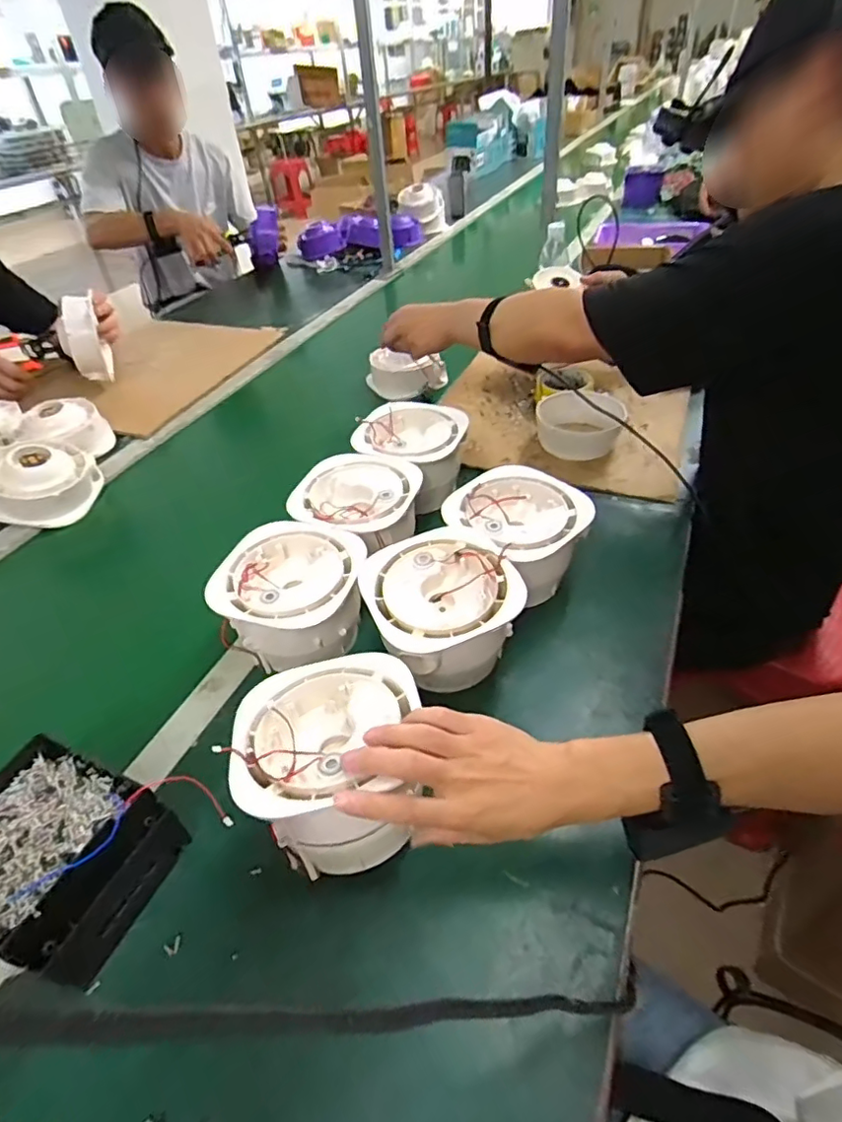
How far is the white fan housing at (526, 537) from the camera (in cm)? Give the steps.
Edge pixels: (453, 492), (554, 596)
Actual size ≈ 16.1 cm
Apparent size = √((554 − 453)² + (596 − 492)²) = 145 px
Focal length ≈ 560 px
Distance = focal length × actual size / apparent size = 560 × 16.1 / 145 = 62.2 cm
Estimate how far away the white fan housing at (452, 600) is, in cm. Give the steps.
Edge pixels: (412, 536), (479, 684)
Actual size ≈ 16.1 cm
Apparent size = √((479 − 412)² + (684 − 536)²) = 162 px
Distance = focal length × actual size / apparent size = 560 × 16.1 / 162 = 55.7 cm
